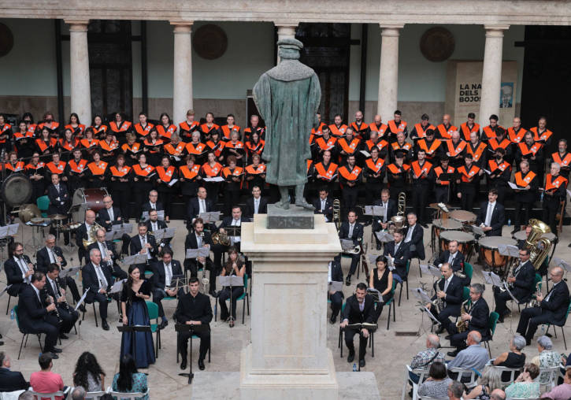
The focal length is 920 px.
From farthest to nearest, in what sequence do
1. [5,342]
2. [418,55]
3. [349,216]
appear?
[418,55]
[349,216]
[5,342]

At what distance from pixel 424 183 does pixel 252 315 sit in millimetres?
10468

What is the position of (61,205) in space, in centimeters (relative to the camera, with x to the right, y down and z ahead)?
(-472, 12, 1936)

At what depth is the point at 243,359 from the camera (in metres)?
10.8

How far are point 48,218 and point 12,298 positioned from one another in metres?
2.51

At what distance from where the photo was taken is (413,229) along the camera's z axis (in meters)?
17.4

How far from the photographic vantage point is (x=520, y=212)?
2045cm

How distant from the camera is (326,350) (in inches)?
414

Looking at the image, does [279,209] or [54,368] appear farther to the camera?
[54,368]

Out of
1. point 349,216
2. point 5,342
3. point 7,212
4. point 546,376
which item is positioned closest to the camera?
point 546,376

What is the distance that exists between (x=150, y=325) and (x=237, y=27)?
45.9ft

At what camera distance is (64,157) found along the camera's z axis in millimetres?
21859

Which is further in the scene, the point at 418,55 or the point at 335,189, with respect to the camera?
the point at 418,55

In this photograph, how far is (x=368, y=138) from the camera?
21.6 m

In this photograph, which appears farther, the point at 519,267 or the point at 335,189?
the point at 335,189

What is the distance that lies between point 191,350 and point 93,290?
2.57m

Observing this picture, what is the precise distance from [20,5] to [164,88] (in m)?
5.40

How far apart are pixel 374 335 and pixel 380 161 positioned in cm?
604

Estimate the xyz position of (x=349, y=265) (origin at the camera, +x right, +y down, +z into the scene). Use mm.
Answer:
(1275, 1315, 18328)

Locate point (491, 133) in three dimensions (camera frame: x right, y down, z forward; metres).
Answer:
(4.76, -1.54, 21.23)

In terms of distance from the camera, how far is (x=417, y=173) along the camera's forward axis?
20016 millimetres

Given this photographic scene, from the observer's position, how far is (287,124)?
10438mm

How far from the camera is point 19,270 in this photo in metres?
15.3
